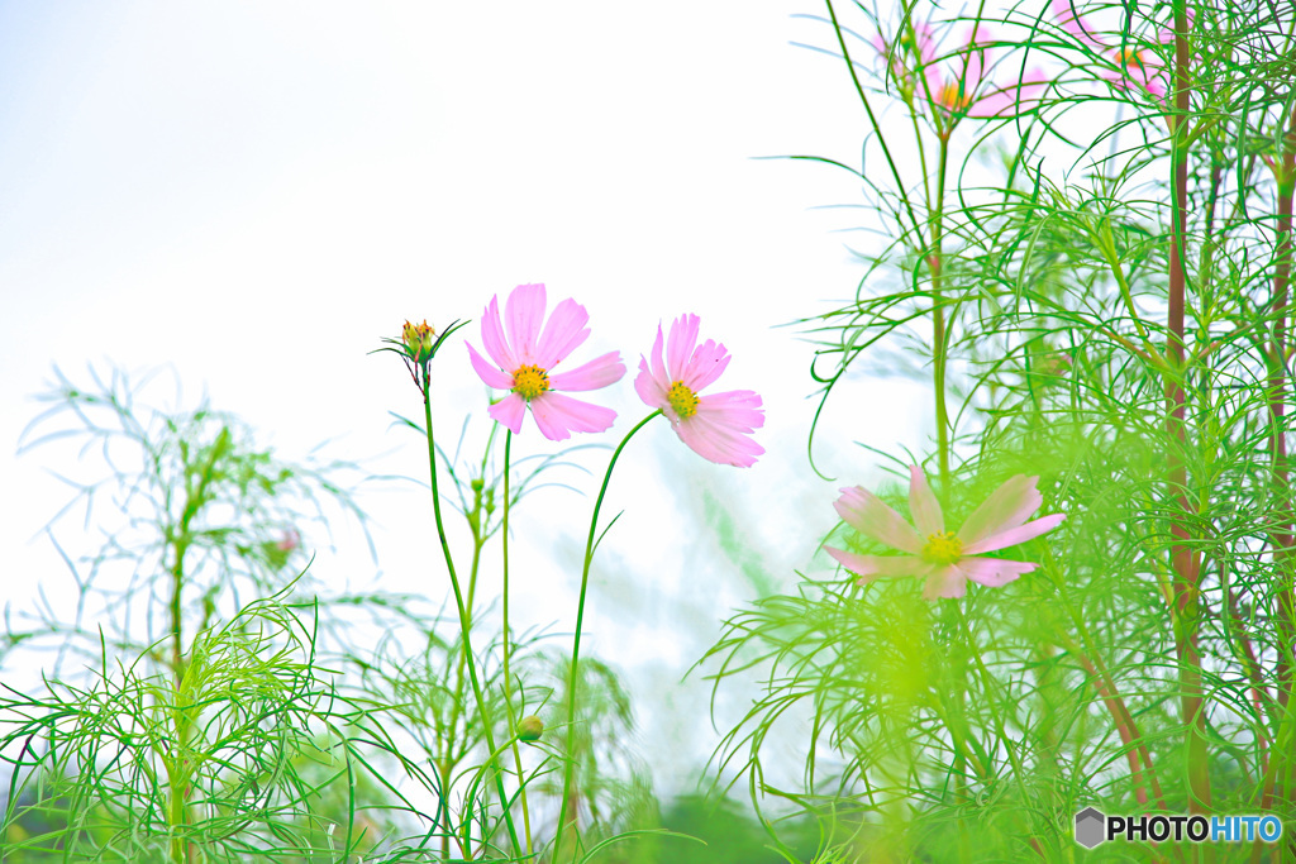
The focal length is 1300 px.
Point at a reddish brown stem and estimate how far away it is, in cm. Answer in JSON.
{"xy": [1125, 733], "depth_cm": 46.6}
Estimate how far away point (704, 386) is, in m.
0.413
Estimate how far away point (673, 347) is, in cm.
41.2
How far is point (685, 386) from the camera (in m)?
0.409
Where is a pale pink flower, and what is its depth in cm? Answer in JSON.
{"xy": [940, 543], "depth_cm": 40.6}
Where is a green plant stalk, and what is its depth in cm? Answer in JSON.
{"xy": [939, 321], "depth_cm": 46.2}
